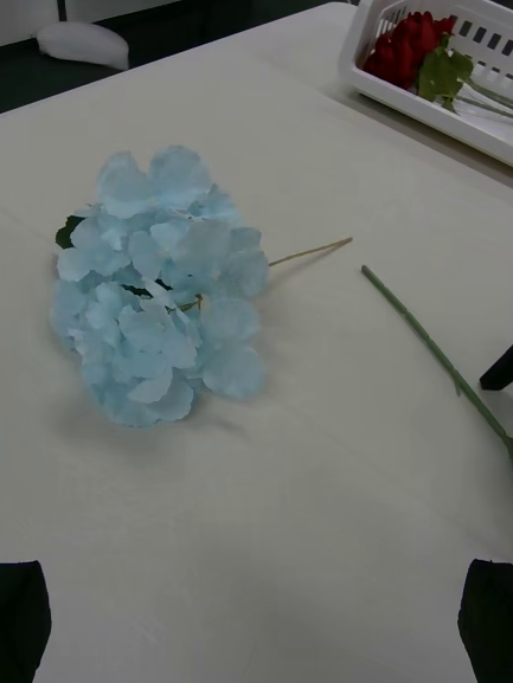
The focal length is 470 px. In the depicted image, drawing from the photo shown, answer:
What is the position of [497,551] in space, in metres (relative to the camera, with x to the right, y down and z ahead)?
(0.156, 0.136, 0.297)

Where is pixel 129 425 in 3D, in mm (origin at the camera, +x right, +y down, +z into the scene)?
(-81, 54, 295)

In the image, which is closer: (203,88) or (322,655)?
(322,655)

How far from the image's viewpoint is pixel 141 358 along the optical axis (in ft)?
0.908

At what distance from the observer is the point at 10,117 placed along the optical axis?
0.472m

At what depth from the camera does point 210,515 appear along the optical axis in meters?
0.275

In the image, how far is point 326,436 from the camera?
32.4cm

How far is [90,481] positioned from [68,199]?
0.264m

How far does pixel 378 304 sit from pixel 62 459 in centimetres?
28.4

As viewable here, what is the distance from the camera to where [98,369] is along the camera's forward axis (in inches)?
10.97

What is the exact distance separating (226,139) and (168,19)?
2488 millimetres

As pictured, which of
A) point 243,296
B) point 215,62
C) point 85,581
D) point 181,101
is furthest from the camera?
point 215,62

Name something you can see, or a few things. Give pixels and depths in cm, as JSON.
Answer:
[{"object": "blue flower", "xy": [158, 288], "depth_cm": 26.0}, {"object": "rose stem", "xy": [430, 346], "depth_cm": 39.6}]

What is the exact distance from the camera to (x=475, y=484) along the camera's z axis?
1.062ft

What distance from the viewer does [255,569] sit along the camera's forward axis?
10.29 inches

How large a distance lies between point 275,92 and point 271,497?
0.551 m

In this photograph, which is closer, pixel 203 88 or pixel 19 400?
pixel 19 400

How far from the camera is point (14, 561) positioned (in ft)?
0.786
